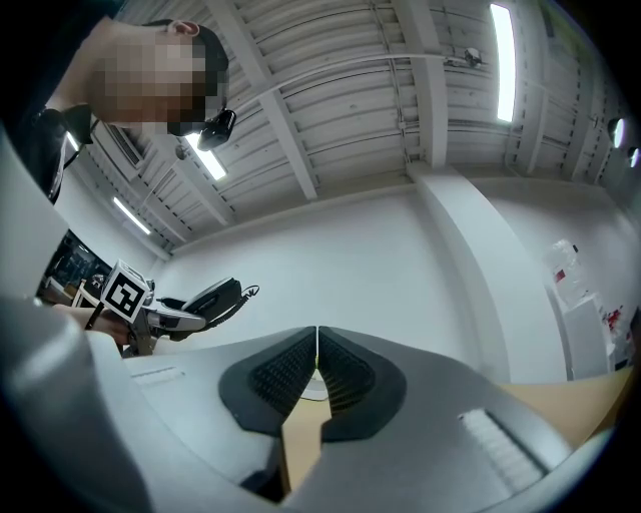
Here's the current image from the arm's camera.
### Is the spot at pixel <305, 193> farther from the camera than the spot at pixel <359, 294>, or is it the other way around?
the spot at pixel <305, 193>

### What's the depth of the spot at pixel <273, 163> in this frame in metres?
1.69 m

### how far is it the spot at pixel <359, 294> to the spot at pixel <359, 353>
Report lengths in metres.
1.10 m

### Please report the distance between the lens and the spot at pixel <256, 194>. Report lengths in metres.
2.05 m

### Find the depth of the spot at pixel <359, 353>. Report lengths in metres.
0.07 m

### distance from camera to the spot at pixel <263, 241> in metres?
1.84 m

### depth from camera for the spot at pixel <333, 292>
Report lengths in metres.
1.18 m

